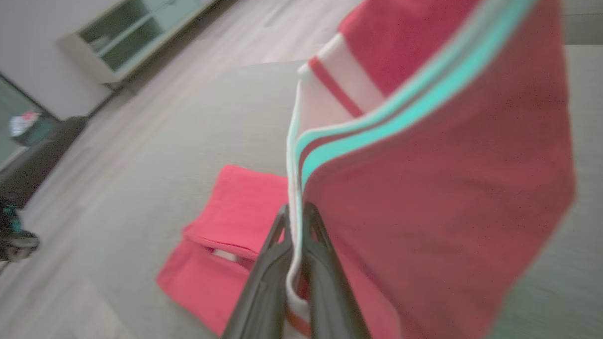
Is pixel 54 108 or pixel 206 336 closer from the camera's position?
pixel 206 336

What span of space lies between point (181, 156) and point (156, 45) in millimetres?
1992

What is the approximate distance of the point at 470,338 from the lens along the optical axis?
134 millimetres

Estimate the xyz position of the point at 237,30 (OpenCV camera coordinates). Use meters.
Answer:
(-0.490, -1.059, 1.936)

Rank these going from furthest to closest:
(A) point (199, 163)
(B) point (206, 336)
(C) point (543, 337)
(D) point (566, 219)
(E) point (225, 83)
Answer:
(E) point (225, 83) → (A) point (199, 163) → (B) point (206, 336) → (D) point (566, 219) → (C) point (543, 337)

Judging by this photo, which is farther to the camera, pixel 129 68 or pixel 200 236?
pixel 129 68

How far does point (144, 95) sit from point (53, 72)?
24.93 inches

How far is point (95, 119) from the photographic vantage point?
1923 millimetres

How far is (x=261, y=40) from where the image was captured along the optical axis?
1.632m

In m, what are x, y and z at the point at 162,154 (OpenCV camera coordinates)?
(-0.240, -0.025, 0.418)

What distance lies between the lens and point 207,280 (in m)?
0.220

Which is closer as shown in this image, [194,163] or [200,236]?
[200,236]

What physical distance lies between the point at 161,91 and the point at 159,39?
0.522 meters

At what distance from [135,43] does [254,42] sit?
3.105ft

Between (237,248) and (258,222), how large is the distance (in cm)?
3.1

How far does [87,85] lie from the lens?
183.8 cm

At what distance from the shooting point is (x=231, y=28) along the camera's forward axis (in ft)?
6.602

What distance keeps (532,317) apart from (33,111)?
2568 millimetres

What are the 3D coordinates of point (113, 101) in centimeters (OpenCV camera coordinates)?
(-154.2, -56.3, 199.0)

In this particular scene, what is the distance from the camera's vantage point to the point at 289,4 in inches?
73.59

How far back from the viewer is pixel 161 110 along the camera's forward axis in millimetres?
1525

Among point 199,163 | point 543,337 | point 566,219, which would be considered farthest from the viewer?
point 199,163

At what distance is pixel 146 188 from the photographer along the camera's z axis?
373 mm
